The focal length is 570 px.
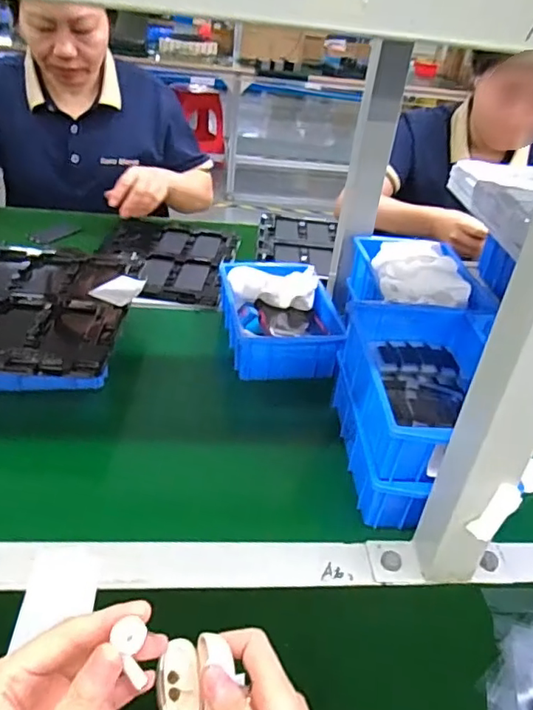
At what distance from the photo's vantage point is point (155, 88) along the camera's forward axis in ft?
3.61

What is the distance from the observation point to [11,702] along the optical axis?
267 millimetres

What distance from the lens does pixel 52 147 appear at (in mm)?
1066

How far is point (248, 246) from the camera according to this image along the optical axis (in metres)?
1.08

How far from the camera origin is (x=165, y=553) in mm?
479

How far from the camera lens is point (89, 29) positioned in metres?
0.94

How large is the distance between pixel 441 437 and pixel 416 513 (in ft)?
0.27

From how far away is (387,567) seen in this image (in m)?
0.47

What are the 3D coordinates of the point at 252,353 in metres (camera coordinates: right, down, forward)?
(-0.016, -0.001, 0.660)

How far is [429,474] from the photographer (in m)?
0.47

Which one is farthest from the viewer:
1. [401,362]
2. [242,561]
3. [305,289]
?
[305,289]

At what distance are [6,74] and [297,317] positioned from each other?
2.425ft

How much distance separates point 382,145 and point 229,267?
254mm

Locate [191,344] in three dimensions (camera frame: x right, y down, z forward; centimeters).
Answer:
(-11.0, -1.6, 83.6)

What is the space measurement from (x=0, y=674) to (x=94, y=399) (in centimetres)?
47.7

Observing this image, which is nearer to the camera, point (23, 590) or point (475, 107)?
point (23, 590)

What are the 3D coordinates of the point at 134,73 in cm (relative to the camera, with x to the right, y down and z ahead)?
(-25.2, -54.0, 108.8)

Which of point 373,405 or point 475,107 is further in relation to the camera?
point 475,107

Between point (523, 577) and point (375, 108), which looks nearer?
point (523, 577)

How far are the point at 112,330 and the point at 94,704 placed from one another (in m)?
0.42

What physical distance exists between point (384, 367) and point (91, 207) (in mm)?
781

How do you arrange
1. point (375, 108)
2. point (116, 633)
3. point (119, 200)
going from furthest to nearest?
point (119, 200)
point (375, 108)
point (116, 633)

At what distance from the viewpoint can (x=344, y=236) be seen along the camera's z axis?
2.608ft
